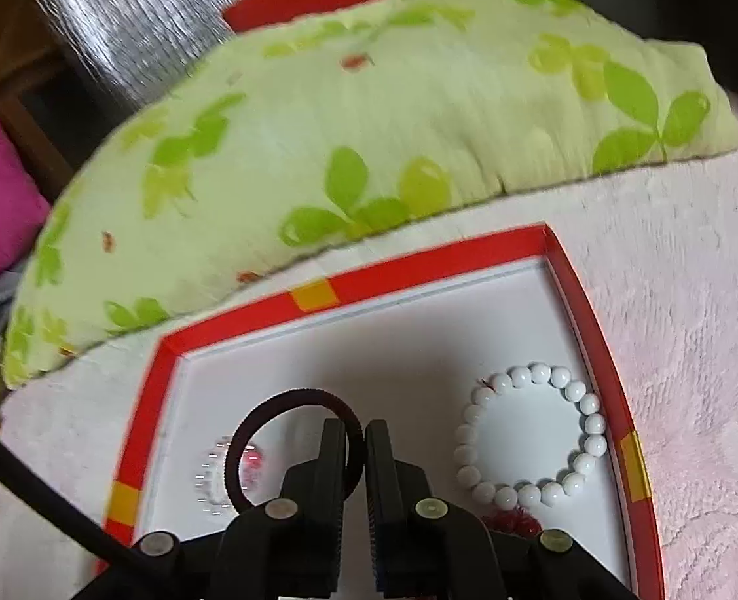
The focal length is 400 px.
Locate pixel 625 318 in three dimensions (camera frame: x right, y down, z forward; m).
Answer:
(0.132, 0.008, 0.178)

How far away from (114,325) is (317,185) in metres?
0.24

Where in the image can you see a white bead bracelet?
[532,440]

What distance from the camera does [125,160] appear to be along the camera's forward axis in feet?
1.08

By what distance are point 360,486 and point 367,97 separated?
0.22 m

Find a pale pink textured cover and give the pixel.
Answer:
(735, 388)

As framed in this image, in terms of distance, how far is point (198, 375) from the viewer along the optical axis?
0.860ft

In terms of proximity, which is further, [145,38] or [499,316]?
[145,38]

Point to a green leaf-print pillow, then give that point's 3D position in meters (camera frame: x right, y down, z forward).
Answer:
(375, 126), at (0.005, -0.110, 0.238)

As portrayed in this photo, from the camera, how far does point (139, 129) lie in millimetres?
366

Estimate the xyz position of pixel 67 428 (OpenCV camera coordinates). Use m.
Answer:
(-0.306, 0.126, 0.310)

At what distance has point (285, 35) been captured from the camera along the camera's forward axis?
1.354 ft

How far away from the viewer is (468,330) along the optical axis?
20.2cm

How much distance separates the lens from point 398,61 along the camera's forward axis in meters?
0.23

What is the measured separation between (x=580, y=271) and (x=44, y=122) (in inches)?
39.94

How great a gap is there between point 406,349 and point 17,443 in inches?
19.90

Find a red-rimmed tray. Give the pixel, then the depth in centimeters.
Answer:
(146, 401), 23.8 centimeters

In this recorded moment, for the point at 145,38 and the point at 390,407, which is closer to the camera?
the point at 390,407

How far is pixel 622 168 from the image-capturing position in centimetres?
24.4

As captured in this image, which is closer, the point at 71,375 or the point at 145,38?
the point at 71,375

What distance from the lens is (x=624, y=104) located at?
0.661 feet

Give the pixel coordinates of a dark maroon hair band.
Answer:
[293,447]
